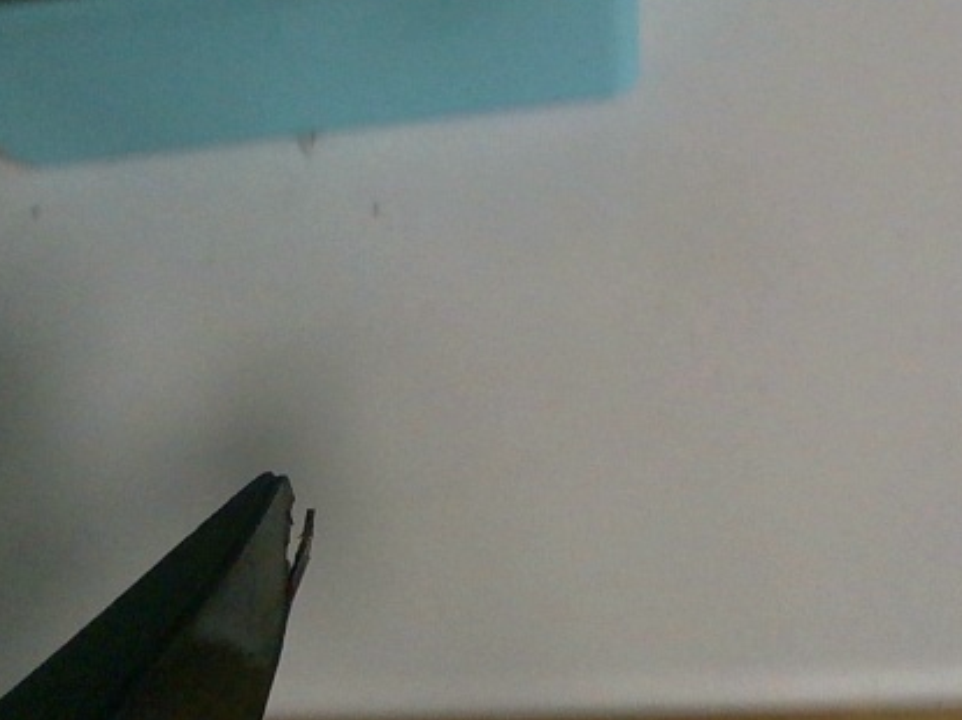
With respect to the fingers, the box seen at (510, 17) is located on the left.
